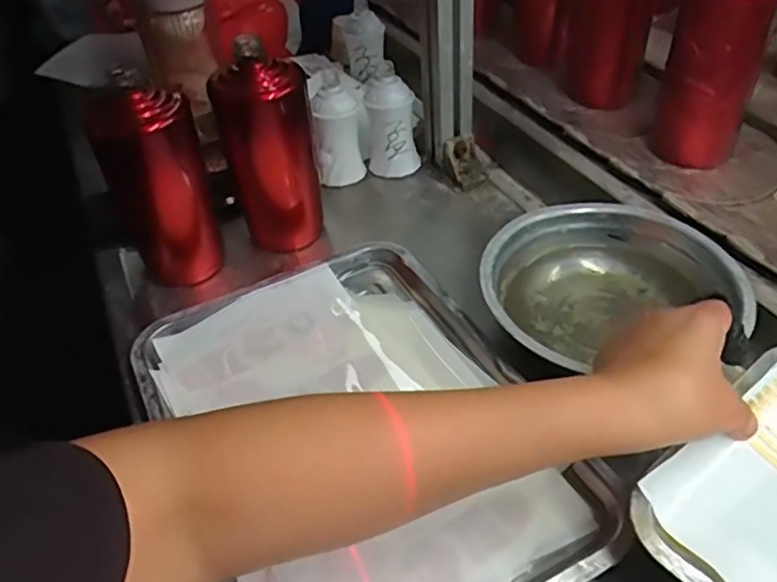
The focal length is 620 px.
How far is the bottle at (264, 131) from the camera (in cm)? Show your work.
Opposite edges: (239, 35), (301, 250)
Real size ≈ 21.0 cm
Size in pixels = √((301 − 239)² + (250 − 35)²) = 224 px
Depth = focal length × real size ÷ size in pixels = 620 × 21.0 ÷ 224 = 58.1 cm
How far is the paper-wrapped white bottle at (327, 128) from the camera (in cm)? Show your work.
Opposite edges: (322, 55), (350, 185)
Real size ≈ 14.5 cm
Size in pixels = √((350 − 322)² + (185 − 55)²) = 133 px
Depth = focal length × real size ÷ size in pixels = 620 × 14.5 ÷ 133 = 67.6 cm
